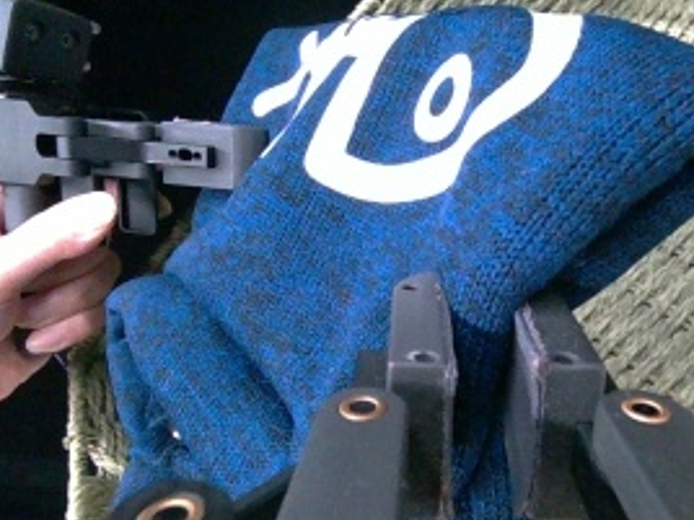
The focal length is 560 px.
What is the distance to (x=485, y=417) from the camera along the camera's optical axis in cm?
9.4

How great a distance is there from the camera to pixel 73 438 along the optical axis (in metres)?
0.26

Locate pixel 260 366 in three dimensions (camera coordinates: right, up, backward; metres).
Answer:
(-0.025, -0.032, -0.170)

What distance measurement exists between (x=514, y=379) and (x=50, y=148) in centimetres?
20.2

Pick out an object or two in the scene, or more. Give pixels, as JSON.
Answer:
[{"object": "garment", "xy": [449, 187]}]

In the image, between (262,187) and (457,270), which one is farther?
(262,187)

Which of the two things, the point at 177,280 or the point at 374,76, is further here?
the point at 177,280

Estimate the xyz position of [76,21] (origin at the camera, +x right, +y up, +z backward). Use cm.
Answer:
(-11.8, 10.5, -26.6)

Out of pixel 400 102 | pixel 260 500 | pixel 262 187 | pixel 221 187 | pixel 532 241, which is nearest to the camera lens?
pixel 260 500

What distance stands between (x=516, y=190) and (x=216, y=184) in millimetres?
154

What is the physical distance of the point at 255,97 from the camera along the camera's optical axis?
0.811 ft

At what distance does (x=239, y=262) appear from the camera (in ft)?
0.62

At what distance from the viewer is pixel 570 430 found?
0.238 ft

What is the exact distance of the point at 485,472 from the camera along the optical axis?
0.09 meters

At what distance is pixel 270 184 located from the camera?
19.0 cm

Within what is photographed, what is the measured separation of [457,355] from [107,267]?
8.66 inches

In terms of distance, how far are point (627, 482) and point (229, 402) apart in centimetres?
12.6

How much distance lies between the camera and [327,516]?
51mm
